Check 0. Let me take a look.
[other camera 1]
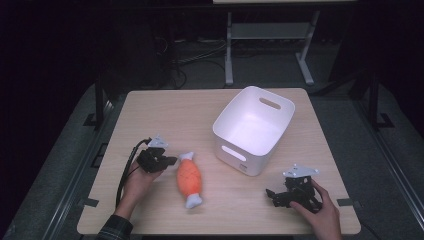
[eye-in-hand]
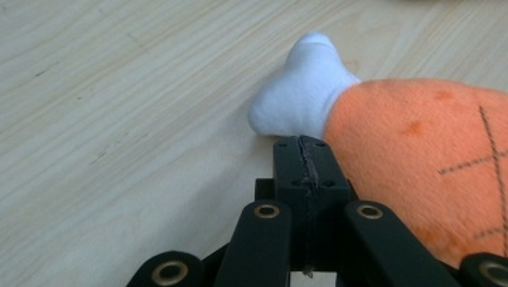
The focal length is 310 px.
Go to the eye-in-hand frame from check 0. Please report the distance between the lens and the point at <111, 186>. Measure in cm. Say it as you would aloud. fourteen centimetres
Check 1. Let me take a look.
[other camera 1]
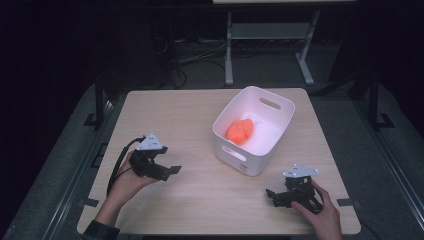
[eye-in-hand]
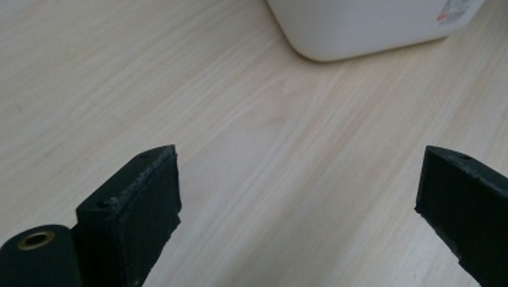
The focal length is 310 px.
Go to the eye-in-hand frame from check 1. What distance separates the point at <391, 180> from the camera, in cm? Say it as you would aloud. twenty centimetres
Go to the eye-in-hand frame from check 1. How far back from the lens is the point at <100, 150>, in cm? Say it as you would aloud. twenty-two centimetres
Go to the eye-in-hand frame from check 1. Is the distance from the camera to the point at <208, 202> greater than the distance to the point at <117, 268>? yes
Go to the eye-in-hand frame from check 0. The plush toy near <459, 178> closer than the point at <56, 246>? yes
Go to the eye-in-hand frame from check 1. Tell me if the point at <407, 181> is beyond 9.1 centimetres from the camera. yes
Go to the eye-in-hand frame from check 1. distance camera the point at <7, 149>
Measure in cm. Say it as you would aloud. twenty-two centimetres
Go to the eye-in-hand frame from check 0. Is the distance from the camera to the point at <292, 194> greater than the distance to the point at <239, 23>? no
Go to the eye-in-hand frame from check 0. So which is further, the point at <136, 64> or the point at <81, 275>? the point at <136, 64>
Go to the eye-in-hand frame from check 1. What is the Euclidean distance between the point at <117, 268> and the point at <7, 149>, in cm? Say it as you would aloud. twenty-one centimetres
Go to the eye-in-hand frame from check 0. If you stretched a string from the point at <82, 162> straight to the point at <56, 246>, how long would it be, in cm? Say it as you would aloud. four centimetres
